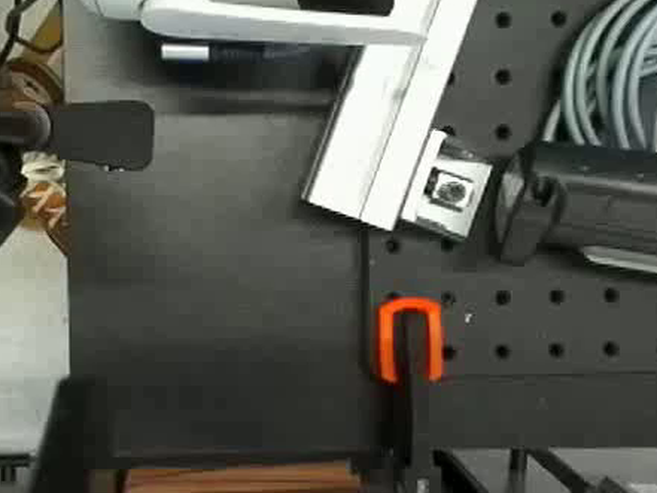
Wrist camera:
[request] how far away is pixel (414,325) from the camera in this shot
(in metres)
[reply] It's 0.527 metres away.
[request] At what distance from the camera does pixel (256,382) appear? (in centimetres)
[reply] Its depth is about 54.8 centimetres.
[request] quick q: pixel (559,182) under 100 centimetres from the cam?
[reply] Yes.
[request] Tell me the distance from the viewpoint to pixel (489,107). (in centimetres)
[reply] Its depth is about 54.0 centimetres.
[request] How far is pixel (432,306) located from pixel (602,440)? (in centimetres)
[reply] Best guess: 11.5 centimetres.
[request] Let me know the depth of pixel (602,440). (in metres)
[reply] 0.563 metres from the camera.
